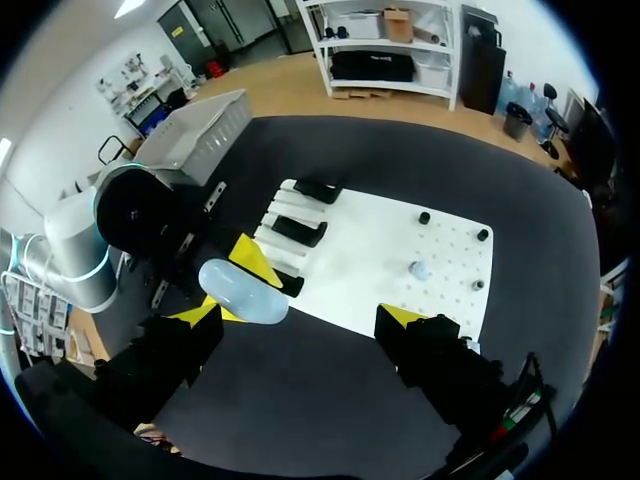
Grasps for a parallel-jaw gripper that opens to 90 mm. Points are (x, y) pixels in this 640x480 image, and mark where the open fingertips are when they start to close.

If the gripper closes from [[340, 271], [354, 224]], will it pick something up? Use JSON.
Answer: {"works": false, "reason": "misses"}

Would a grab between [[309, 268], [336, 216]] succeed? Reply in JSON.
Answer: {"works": true}

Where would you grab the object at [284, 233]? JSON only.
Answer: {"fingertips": [[294, 252], [309, 220]]}

